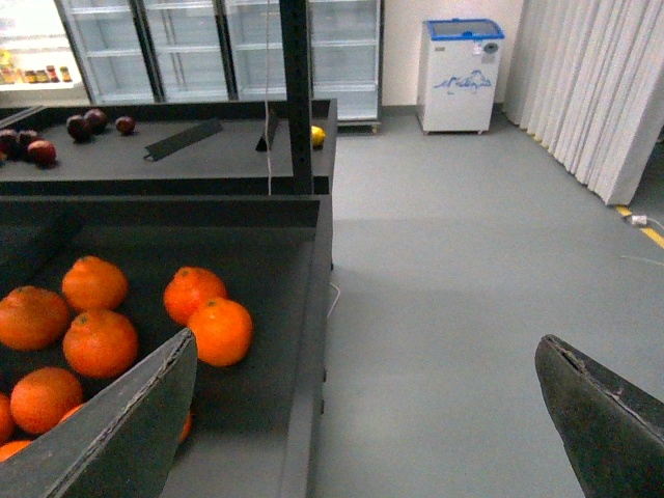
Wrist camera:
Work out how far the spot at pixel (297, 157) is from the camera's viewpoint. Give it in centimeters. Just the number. 84.5
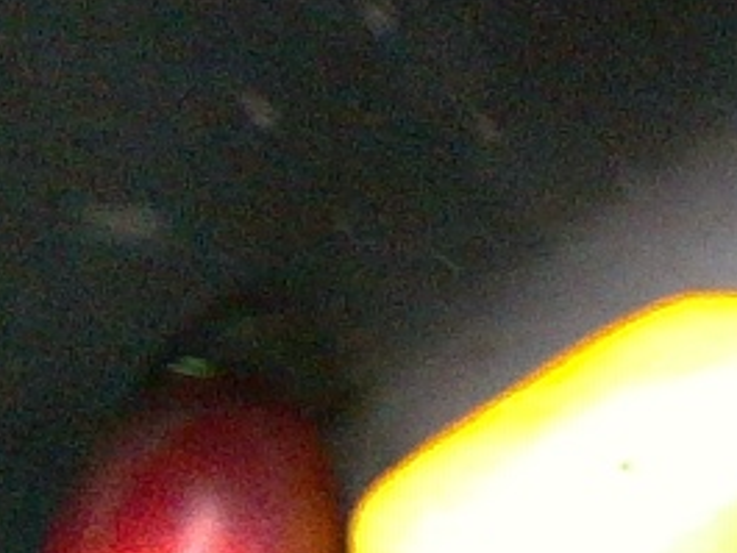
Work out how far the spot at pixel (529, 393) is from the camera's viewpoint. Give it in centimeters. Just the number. 22.6
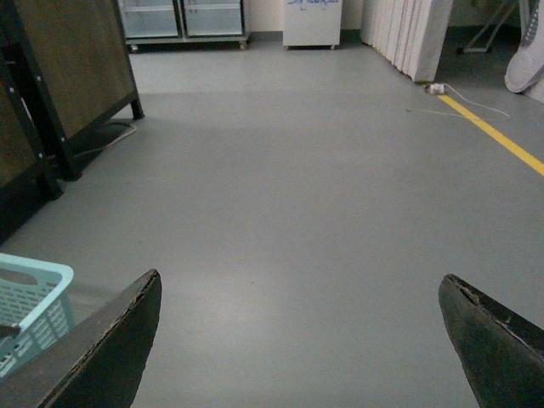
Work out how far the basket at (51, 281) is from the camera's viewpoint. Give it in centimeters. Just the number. 53.8
